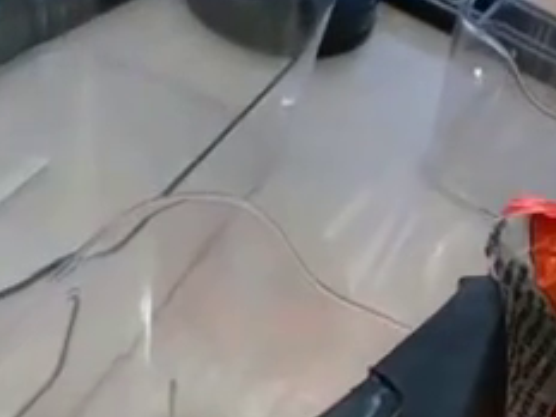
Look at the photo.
Operator: distance from camera to the point at (538, 307) (cm)?
Robot: About 8.9 centimetres.
Operator: distance from camera to the point at (470, 298) (cm)?
Robot: About 9.3 centimetres.
Operator: distance from camera to the point at (58, 262) (cm)?
Robot: About 37.0 centimetres.
